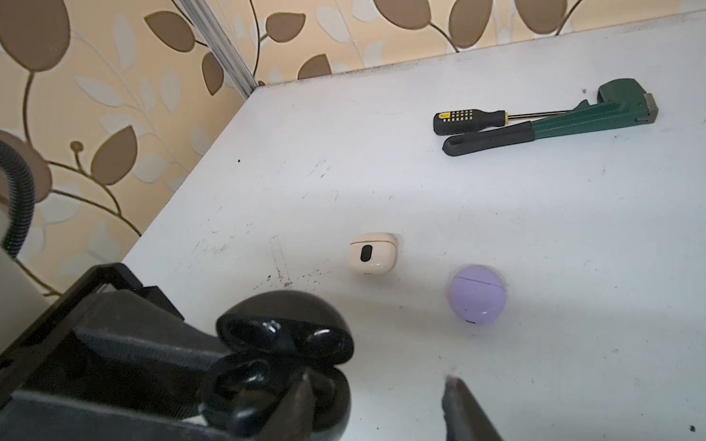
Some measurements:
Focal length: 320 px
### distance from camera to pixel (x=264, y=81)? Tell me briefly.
Pixel (x=264, y=81) sits 80.6 cm from the camera.

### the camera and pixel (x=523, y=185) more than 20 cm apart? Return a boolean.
true

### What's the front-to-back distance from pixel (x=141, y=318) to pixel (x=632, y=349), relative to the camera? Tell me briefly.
From the viewpoint, pixel (x=632, y=349) is farther than pixel (x=141, y=318) by approximately 9.3 cm.

